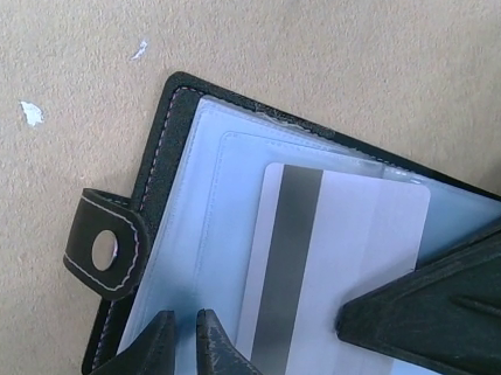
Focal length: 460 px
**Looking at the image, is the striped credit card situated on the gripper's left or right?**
Right

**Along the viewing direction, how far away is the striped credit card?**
0.156 metres

